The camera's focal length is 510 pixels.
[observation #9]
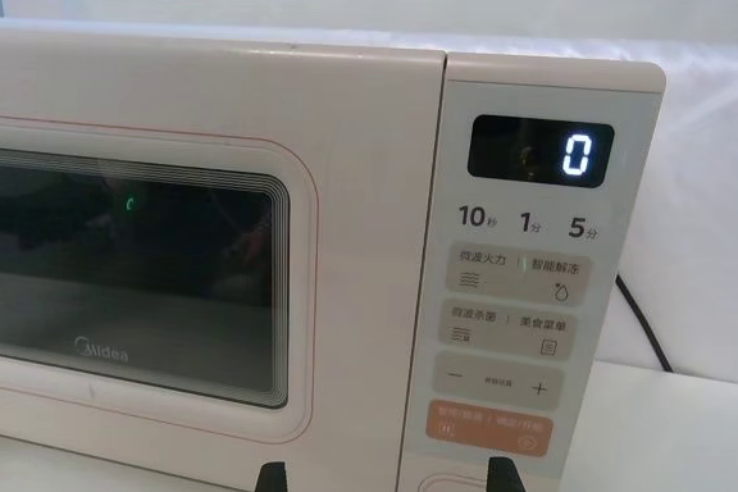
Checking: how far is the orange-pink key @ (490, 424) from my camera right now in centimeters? Looks like 24.4 cm.
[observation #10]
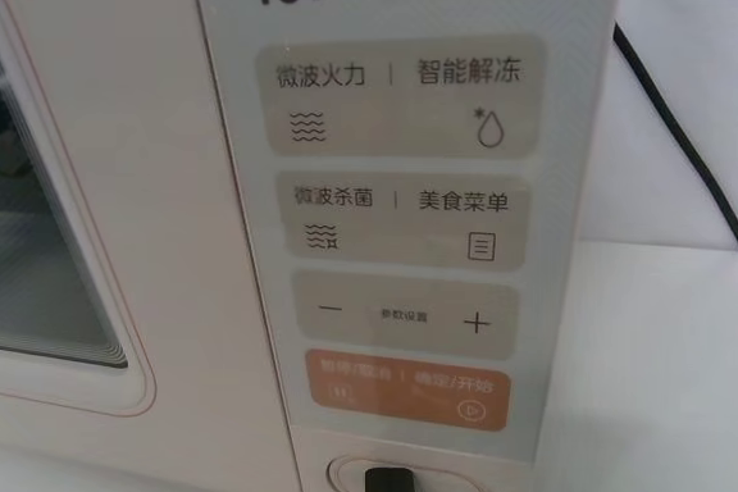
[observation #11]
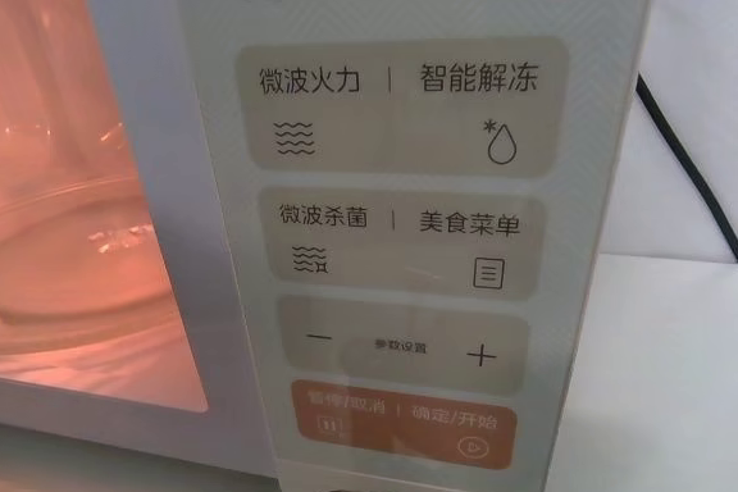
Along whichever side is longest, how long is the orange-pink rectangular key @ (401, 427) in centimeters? It measures roughly 5.9 cm.
